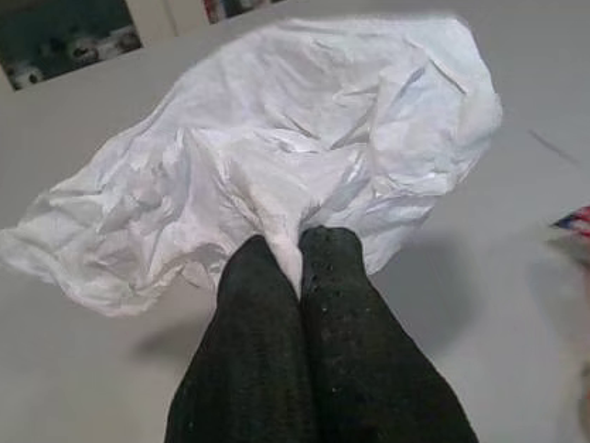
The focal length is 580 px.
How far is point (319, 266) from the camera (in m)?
0.084
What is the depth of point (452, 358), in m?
0.181
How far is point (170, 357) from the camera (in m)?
0.218
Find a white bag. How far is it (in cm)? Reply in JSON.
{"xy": [344, 122], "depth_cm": 12.3}
